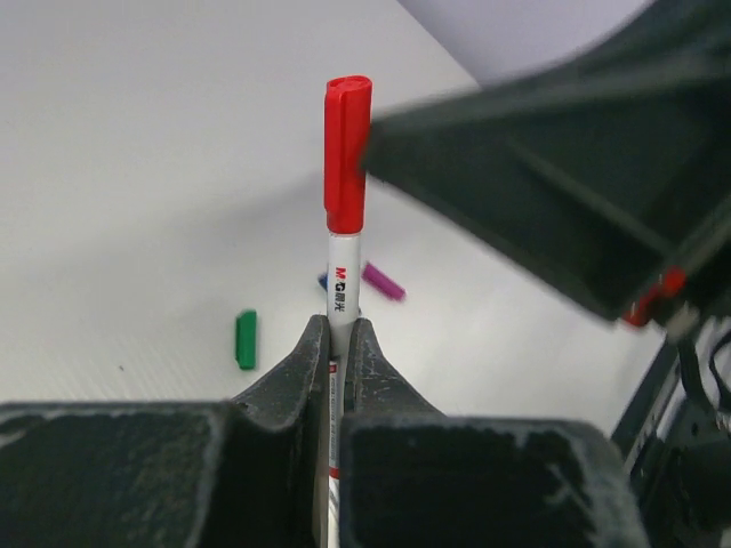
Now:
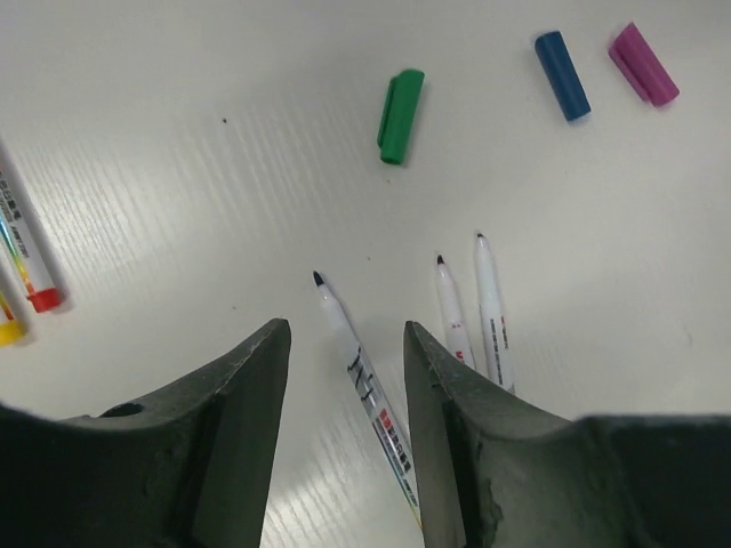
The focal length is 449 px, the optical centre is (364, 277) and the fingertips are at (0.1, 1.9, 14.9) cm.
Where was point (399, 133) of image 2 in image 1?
[248, 349]
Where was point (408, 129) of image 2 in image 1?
[254, 345]
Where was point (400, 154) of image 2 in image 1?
[252, 362]
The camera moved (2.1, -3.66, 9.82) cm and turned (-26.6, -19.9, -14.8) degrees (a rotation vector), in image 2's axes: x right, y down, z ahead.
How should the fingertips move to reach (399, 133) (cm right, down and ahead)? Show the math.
Match in image 1: (248, 349)
Lens distortion: small
Without the rotation = (248, 349) rotated by (26.6, 19.9, 14.8) degrees = (419, 124)
Disparity in x = 419 - 399 = 20 px
Pixels from centre = 419 - 364 = 55 px
Depth = (focal length · move right - pixels from centre · move ahead) / disparity = (449 · 2.1 - 55 · 9.82) / 20 = (942.9 - 540.1) / 20 = 402.8 / 20 = 20.1 cm
Right of the camera = (x - centre x) · depth / focal length = (399 - 364) · 20.1 / 449 = 1.6 cm
Down from the camera = (y - centre y) · depth / focal length = (133 - 277) · 20.1 / 449 = -6.4 cm
From the fingertips = (right, down, depth) - fingertips = (1.6, -6.4, 20.1) - (0.1, 1.9, 14.9) = (1.5, -8.3, 5.2) cm
Would closing now pinch that exact spot? no
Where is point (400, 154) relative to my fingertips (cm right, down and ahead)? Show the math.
Match in image 1: (252, 362)
Lens distortion: small
Without the rotation = (252, 362) rotated by (26.6, 19.9, 14.8) degrees = (420, 139)
Disparity in x = 420 - 400 = 20 px
Pixels from centre = 420 - 364 = 56 px
Depth = (focal length · move right - pixels from centre · move ahead) / disparity = (449 · 2.1 - 56 · 9.82) / 20 = (942.9 - 549.92) / 20 = 392.98 / 20 = 19.6 cm
Right of the camera = (x - centre x) · depth / focal length = (400 - 364) · 19.6 / 449 = 1.6 cm
Down from the camera = (y - centre y) · depth / focal length = (154 - 277) · 19.6 / 449 = -5.4 cm
From the fingertips = (right, down, depth) - fingertips = (1.6, -5.4, 19.6) - (0.1, 1.9, 14.9) = (1.5, -7.3, 4.7) cm
Would closing now pinch that exact spot? no
